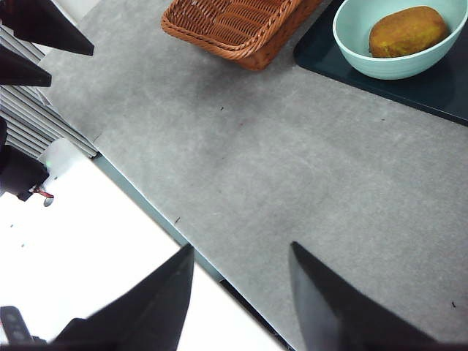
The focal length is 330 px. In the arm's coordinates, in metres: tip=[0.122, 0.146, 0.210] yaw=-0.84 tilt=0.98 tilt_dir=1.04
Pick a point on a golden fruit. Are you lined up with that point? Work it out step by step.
Golden fruit: at (408, 31)
Where the gripper would land, going straight down: (336, 321)
Gap right in the image ≈ 0.113 m
Gap up in the image ≈ 0.246 m
Image right, in the arm's axes = (cos(yaw), sin(yaw)) = (cos(-0.84), sin(-0.84)) = (0.667, -0.745)
Image up, in the arm's axes = (-sin(yaw), cos(yaw)) = (0.745, 0.667)
Move = gap right × image right + gap up × image up = 0.113 × (0.667, -0.745) + 0.246 × (0.745, 0.667) = (0.259, 0.080) m
Target = tip + move = (0.122, 0.146) + (0.259, 0.080) = (0.381, 0.226) m
Length of the move = √(0.259² + 0.080²) = 0.271 m
Lined up (within 0.02 m)? 0.271 ≥ 0.02, so no
